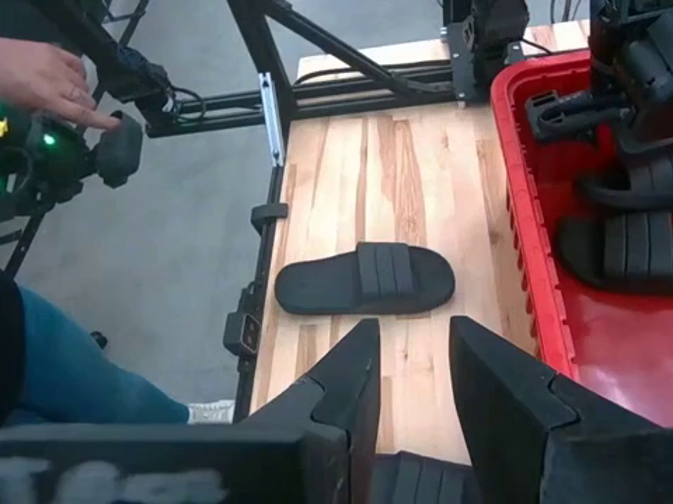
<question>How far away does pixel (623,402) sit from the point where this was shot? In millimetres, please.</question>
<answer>478 millimetres or so.</answer>
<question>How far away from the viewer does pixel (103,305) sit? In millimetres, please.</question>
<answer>I'd estimate 1799 millimetres.</answer>
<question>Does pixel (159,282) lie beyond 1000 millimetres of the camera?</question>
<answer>Yes.</answer>
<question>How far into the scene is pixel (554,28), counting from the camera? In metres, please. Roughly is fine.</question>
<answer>Pixel (554,28) sits about 0.81 metres away.</answer>
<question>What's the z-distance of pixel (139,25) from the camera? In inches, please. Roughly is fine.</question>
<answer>Depth: 117 inches.</answer>
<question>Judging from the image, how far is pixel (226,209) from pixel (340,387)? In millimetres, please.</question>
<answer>I get 1905 millimetres.</answer>
